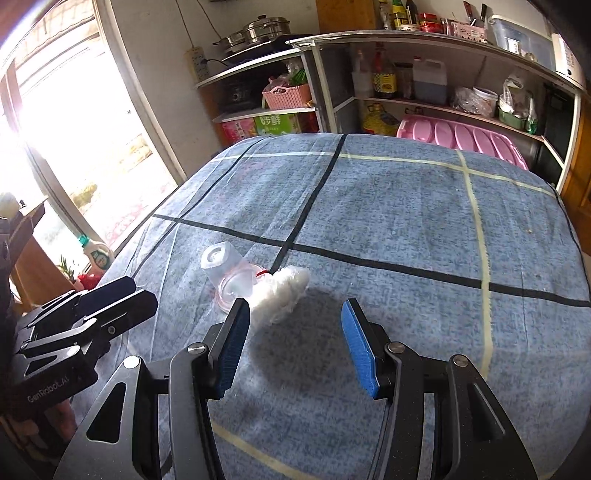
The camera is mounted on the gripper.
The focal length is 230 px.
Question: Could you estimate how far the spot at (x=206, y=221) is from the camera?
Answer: 9.8 inches

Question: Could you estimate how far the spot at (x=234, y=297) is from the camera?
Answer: 6.7 inches

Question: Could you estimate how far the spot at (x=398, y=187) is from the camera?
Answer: 8.3 inches

